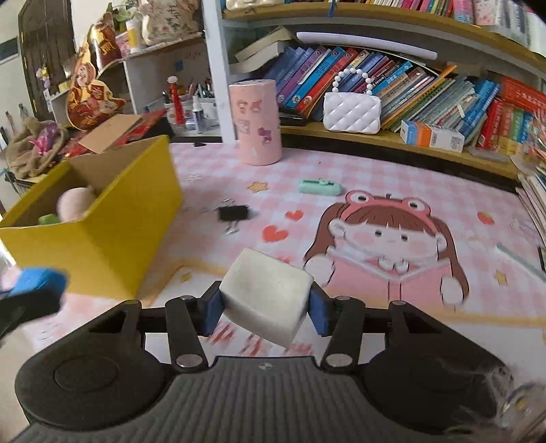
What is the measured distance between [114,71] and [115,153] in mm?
624

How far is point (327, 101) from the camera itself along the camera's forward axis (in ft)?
1.600

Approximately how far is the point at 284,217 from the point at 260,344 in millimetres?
194

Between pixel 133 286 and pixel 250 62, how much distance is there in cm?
53.9

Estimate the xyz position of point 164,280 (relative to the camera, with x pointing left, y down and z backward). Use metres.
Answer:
(0.119, 0.066, -0.289)

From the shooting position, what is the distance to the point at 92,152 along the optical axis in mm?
619

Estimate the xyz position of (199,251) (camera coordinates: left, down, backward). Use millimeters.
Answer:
(83, 33, -326)

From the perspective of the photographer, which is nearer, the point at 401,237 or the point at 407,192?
the point at 401,237

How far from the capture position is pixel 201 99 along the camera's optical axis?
2.339ft

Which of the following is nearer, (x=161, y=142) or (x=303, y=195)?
(x=161, y=142)

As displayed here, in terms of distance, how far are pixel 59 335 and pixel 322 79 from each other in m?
0.693

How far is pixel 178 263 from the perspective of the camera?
1.016 ft

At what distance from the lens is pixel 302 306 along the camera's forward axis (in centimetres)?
11.3

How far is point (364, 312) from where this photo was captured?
8.1 centimetres

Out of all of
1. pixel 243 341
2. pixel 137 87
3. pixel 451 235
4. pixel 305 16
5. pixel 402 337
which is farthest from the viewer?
pixel 137 87

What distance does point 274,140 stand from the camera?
48.4 centimetres

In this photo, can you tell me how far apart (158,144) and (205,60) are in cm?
69.5

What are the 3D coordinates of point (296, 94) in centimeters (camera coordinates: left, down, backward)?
(-8.2, -32.8, -56.9)

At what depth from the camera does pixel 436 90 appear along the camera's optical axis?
1.360ft

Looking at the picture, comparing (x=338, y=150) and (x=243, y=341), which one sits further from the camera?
(x=338, y=150)

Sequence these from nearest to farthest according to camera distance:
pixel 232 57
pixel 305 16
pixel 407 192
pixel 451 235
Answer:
pixel 451 235 < pixel 407 192 < pixel 305 16 < pixel 232 57

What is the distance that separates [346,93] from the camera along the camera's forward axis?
1.552 feet

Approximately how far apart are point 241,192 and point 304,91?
0.330m
